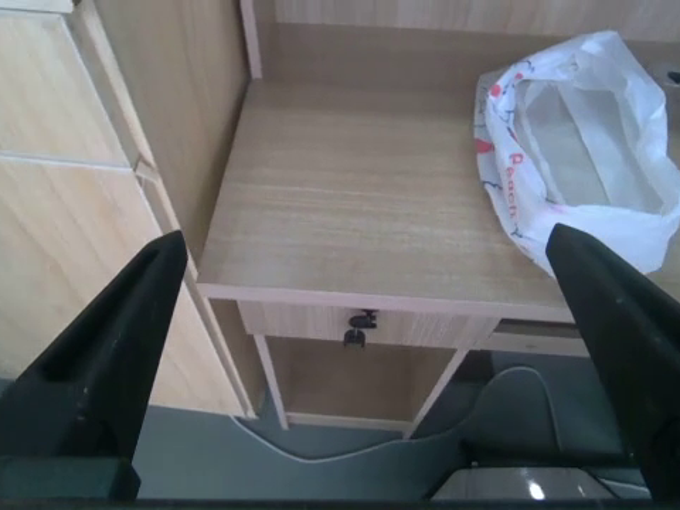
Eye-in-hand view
Q: Depth of the surface at (x=284, y=323) from the viewer (cm)? No need to be exact. Digits only.
A: 54
Q: From where this photo was taken, how far away is the surface at (x=340, y=67) (cm)? No need to be exact. Digits only.
A: 67
Q: quick check: the surface at (x=27, y=106) or the surface at (x=602, y=230) closer to cam?
A: surface at (x=27, y=106)
Q: Please determine how far apart the surface at (x=46, y=170) and the surface at (x=340, y=67) are. In cm, please. No need to be exact. Digits only.
A: 41
Q: Give the depth of the surface at (x=46, y=170) relative to the camera. In cm, please. No need to be exact. Digits only.
A: 40
Q: From this vantage point, how far off is the surface at (x=272, y=228) (cm)? No need to be exact. Digits only.
A: 50
